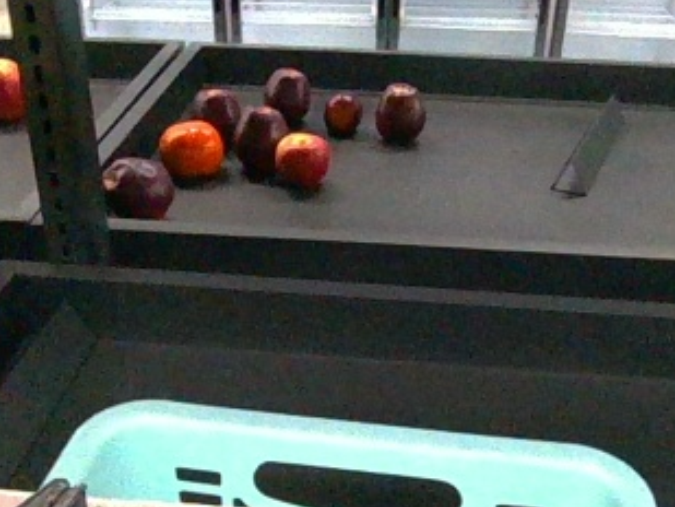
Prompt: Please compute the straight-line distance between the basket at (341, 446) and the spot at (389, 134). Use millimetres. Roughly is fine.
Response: 996 millimetres

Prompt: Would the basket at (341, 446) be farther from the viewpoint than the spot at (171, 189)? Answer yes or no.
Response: No

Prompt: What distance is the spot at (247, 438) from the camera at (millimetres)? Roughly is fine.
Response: 451 millimetres

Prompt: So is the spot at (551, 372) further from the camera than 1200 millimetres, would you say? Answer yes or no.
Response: No

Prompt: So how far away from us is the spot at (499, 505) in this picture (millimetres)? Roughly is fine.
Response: 446 millimetres

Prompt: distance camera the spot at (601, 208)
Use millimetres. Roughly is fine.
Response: 1178 millimetres

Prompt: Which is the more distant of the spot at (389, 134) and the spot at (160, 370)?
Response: The spot at (389, 134)

